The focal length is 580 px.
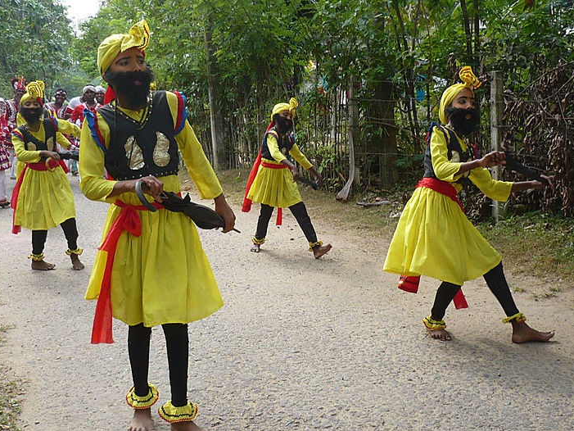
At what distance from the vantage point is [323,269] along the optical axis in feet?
21.0

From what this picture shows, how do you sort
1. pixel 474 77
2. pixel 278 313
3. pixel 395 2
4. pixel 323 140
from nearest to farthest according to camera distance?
pixel 474 77, pixel 278 313, pixel 395 2, pixel 323 140

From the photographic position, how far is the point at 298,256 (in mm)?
7003

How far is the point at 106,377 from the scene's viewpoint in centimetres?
396

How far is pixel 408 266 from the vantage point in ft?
14.2

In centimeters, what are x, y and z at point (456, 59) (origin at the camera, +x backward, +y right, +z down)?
(-757, 223, -205)

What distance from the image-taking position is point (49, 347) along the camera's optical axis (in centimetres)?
449

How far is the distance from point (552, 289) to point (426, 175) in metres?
1.87

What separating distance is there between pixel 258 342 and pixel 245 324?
15.9 inches

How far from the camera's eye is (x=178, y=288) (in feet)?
9.87

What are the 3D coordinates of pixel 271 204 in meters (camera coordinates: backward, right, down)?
(-7.09, -0.19, -0.14)

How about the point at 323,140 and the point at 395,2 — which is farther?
the point at 323,140

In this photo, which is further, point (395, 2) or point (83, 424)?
point (395, 2)

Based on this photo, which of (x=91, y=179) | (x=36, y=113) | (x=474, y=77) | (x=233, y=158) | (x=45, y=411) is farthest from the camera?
(x=233, y=158)

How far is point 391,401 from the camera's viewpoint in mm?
3518

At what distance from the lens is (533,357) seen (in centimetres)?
401

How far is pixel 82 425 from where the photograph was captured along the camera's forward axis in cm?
336

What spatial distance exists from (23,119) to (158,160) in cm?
459

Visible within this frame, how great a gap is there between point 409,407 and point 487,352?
987 mm

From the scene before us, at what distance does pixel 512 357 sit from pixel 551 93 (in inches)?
148

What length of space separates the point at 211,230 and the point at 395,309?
3.95 metres

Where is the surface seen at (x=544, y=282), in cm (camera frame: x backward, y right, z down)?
(-554, 245, 63)

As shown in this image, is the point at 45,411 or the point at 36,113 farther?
the point at 36,113
